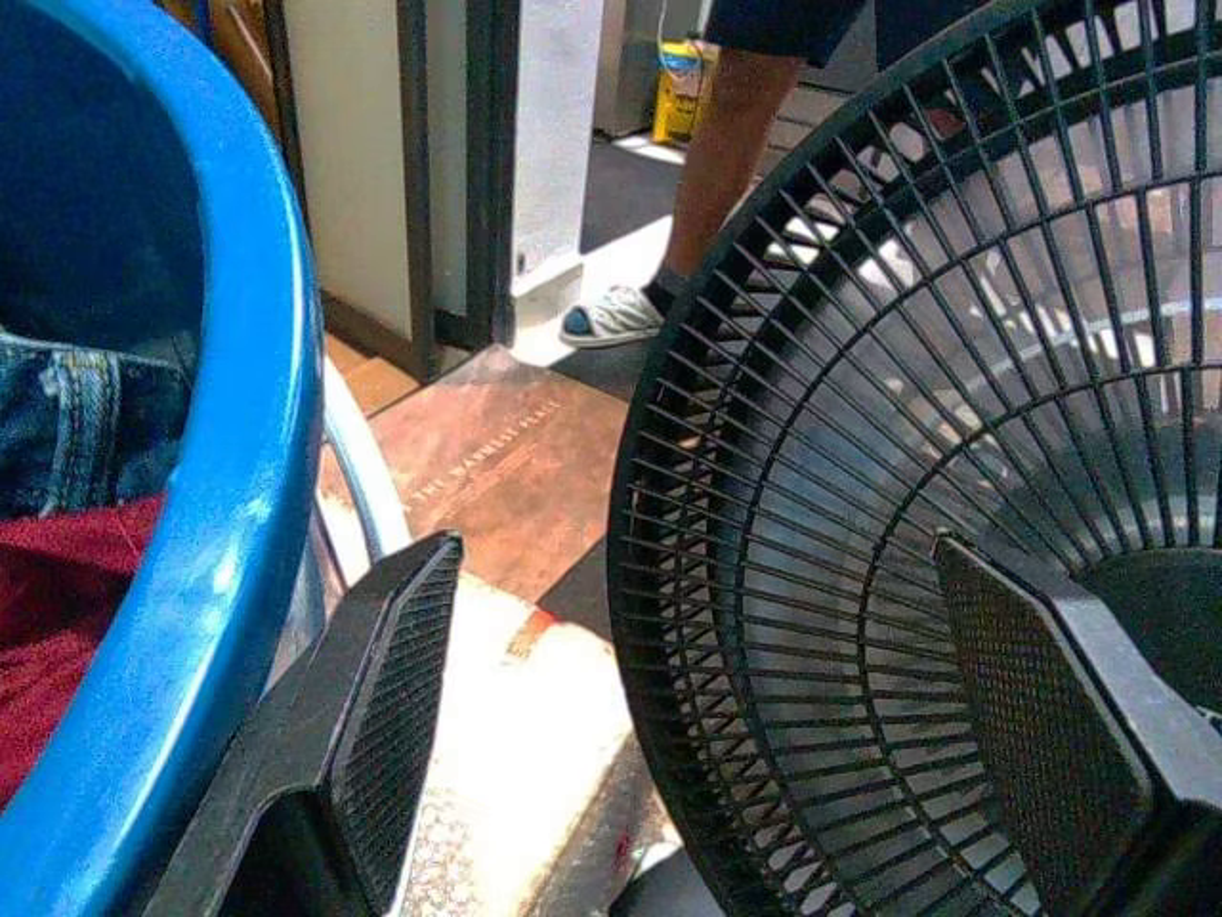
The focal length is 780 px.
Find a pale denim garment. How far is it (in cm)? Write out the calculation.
Position in the image: (90, 419)
Edge pixels: (94, 350), (94, 505)
Size in pixels = 505 - 350 = 155 px
Real size ≈ 4.0 cm
Distance from the camera = focal length × real size / size in pixels = 780 × 4.0 / 155 = 20.1 cm
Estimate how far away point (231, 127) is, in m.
0.146
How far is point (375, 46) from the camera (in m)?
0.968
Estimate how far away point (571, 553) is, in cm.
90.4
